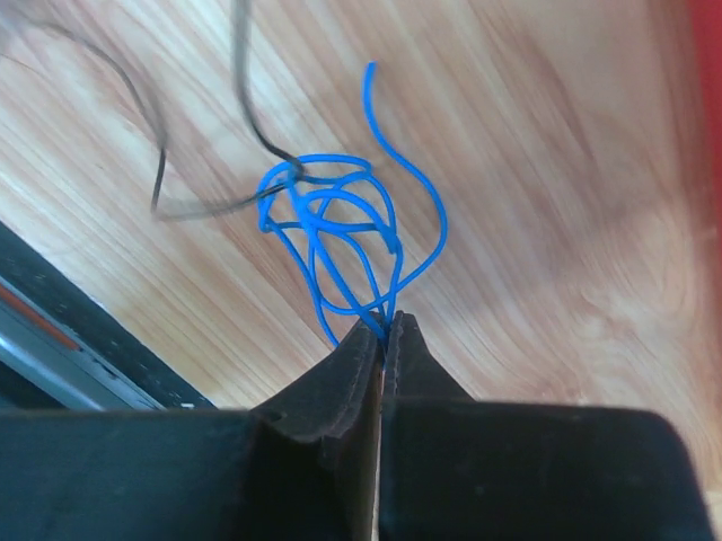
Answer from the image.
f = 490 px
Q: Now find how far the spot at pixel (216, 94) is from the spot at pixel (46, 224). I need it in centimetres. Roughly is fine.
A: 7 centimetres
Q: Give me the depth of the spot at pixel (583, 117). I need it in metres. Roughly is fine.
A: 0.13 metres
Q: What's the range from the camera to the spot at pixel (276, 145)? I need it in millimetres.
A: 141 millimetres
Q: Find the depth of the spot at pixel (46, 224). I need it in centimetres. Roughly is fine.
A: 16 centimetres
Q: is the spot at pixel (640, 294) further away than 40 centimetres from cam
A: no
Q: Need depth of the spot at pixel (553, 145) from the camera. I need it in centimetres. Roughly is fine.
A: 14 centimetres
